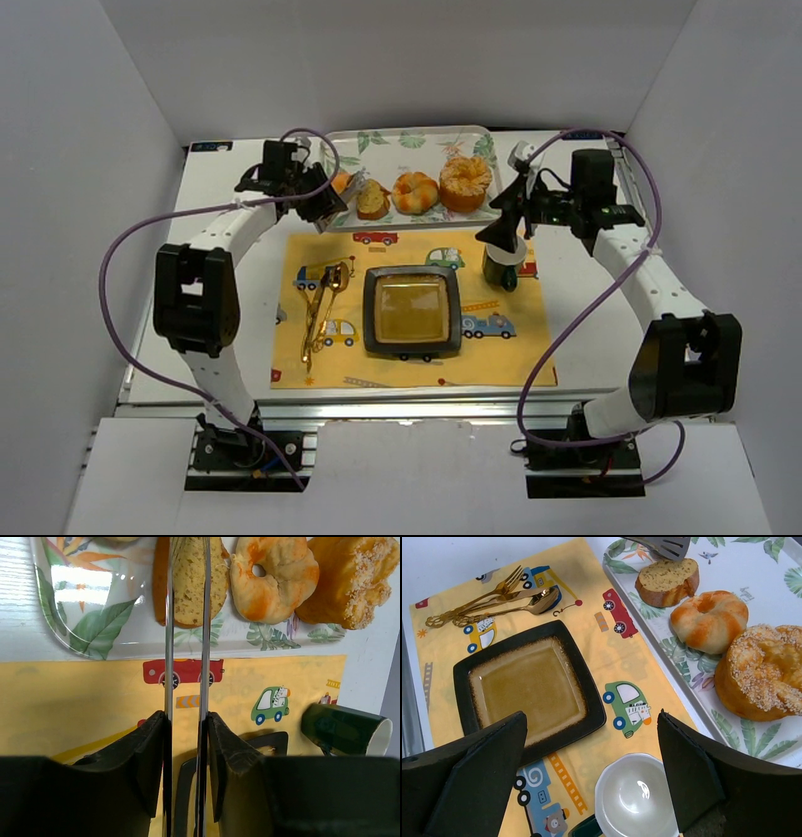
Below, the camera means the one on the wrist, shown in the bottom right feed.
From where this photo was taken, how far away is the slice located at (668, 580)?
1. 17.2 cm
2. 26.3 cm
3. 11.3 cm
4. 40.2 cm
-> 4.
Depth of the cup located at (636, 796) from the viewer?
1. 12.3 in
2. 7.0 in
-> 1.
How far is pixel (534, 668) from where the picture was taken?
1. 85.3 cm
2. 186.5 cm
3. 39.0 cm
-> 3.
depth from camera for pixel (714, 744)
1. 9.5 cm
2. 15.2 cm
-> 1.
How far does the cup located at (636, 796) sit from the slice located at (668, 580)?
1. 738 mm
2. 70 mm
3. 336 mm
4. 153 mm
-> 3.
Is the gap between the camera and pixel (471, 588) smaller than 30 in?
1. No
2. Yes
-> 2.
